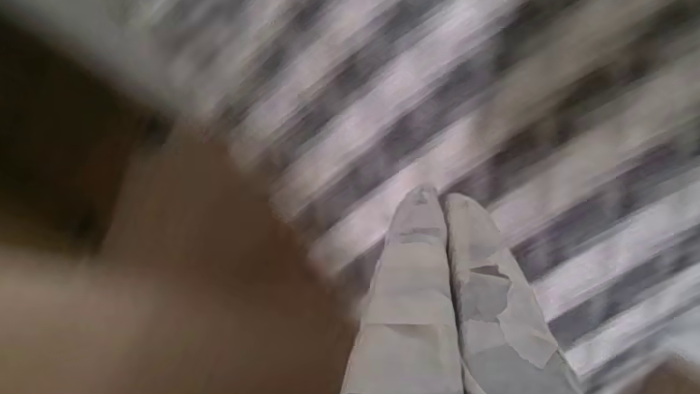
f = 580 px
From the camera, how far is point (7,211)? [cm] From where the picture was taken, point (7,211) is about 95.0 cm away.
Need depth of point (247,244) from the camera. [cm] From where the picture was taken, point (247,244) is about 83.5 cm away.
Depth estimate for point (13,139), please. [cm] The estimated depth of point (13,139) from the camera is 101.9 cm.
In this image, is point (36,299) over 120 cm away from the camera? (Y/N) N
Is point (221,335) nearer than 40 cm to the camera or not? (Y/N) N
